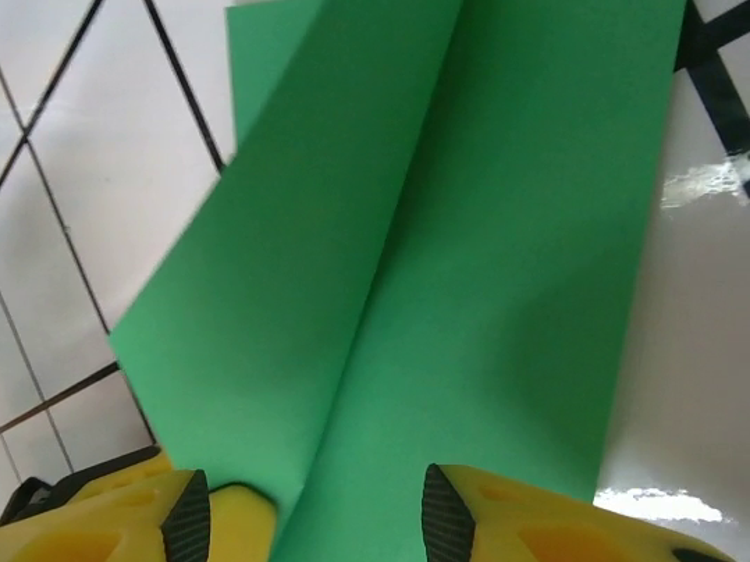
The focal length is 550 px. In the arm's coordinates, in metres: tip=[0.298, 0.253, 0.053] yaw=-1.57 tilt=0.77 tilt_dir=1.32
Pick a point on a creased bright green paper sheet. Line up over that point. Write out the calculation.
Creased bright green paper sheet: pixel (315, 397)
Where the gripper would land: (437, 409)
Offset right in the picture ≈ -0.026 m
Offset up in the picture ≈ -0.001 m
Picture right, in the arm's axes = (cos(yaw), sin(yaw)) = (cos(-1.57), sin(-1.57)) = (0.001, -1.000)
Picture up, in the arm's axes = (-sin(yaw), cos(yaw)) = (1.000, 0.001)
Move = offset right * picture right + offset up * picture up = -0.026 * (0.001, -1.000) + (-0.001) * (1.000, 0.001) = (-0.001, 0.026) m
New position = tip + move = (0.298, 0.253) + (-0.001, 0.026) = (0.297, 0.279) m
Distance to move = sqrt((-0.001)^2 + 0.026^2) = 0.026 m
Lined up before the move (within 0.02 m)? 0.026 >= 0.02, so no
